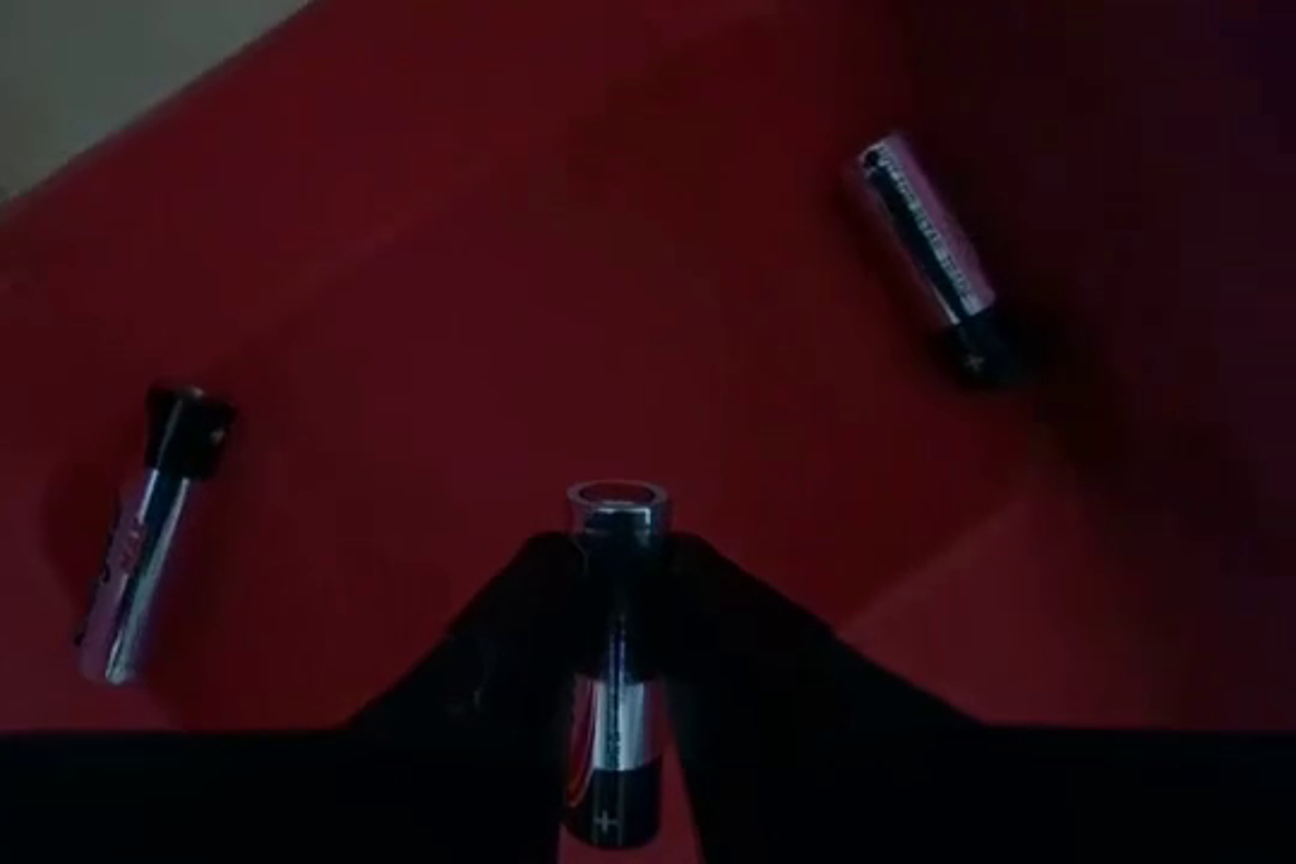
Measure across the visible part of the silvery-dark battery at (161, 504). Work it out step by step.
Physical size ≈ 5.3 cm
Edges: (109, 683), (195, 389)
Apparent size = √((195 − 109)² + (683 − 389)²) = 306 px
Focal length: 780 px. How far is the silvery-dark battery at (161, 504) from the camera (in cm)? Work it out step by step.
Depth = focal length × physical size / apparent size = 780 × 5.3 / 306 = 13.5 cm
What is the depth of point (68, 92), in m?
0.133
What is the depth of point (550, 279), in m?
0.142
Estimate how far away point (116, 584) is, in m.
0.132
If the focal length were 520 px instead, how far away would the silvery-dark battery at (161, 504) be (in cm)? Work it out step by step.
Depth = focal length × physical size / apparent size = 520 × 5.3 / 306 = 9.0 cm
